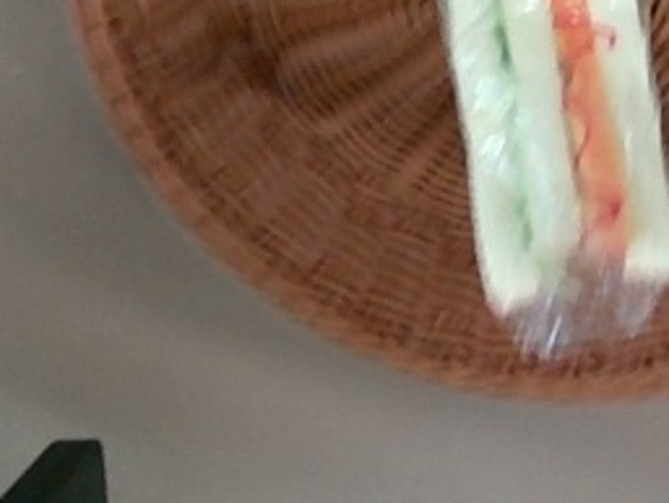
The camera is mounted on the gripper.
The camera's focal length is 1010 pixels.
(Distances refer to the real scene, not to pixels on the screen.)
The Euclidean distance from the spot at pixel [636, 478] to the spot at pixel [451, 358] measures 13.2 cm.
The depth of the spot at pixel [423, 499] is 47.3 cm.
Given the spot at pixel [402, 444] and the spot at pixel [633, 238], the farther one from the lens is the spot at pixel [402, 444].
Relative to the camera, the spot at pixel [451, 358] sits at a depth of 36.1 cm.
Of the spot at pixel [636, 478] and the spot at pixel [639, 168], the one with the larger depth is the spot at pixel [636, 478].
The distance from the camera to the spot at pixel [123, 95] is 33.3 cm.
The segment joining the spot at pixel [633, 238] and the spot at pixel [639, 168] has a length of 1.8 cm.
